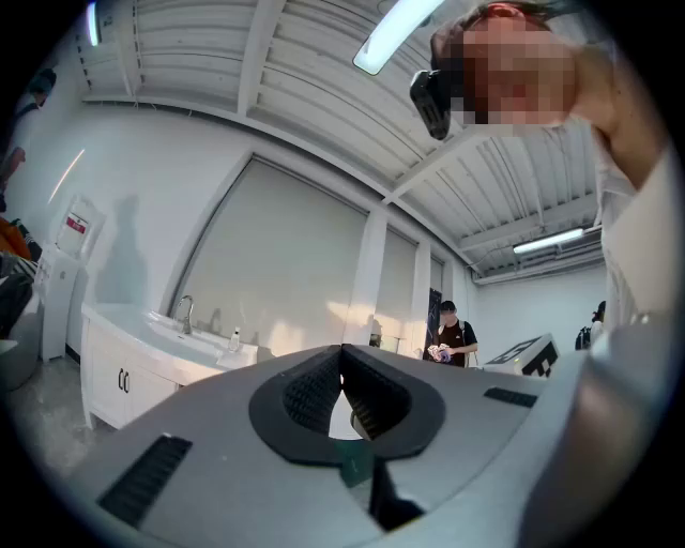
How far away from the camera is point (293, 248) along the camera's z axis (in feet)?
4.74

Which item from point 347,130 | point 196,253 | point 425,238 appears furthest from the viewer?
point 425,238

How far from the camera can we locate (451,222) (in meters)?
2.15

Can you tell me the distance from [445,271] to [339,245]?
2.14 metres

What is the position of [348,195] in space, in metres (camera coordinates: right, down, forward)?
(0.085, -0.896, 1.800)

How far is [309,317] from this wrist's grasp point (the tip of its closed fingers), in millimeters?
1358

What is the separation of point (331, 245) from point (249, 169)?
1170mm

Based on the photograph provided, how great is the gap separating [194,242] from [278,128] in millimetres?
1283

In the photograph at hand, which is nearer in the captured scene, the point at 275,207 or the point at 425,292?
the point at 275,207

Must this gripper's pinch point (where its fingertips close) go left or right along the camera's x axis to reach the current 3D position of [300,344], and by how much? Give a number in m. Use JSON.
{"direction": "left", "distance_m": 0.360}

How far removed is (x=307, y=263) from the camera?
148.1 centimetres

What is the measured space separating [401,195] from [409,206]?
166 mm

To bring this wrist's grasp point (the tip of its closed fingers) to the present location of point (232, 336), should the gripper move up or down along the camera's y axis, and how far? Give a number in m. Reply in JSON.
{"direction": "down", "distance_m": 0.367}

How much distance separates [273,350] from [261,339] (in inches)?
5.15

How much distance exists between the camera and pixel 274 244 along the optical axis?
136.5 centimetres

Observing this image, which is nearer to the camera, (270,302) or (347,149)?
(270,302)

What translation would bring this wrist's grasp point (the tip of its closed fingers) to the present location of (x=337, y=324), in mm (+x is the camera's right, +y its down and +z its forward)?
(-42, 464, 1393)

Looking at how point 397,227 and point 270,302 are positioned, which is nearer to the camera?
point 270,302

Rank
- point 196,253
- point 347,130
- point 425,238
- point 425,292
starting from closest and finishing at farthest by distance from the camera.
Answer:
point 196,253, point 347,130, point 425,292, point 425,238

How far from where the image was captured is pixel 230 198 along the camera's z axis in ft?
4.04

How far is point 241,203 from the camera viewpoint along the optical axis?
4.184 ft

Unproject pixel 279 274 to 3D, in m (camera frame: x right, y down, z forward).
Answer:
(-0.527, 0.030, 1.338)

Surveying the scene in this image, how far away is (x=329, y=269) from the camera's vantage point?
157.9 cm

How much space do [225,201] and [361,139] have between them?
1460 millimetres

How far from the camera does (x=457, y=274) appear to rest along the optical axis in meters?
2.61

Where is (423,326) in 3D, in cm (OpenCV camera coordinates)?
(104.2, 71.2, 186.2)

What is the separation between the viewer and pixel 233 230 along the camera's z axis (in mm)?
1210
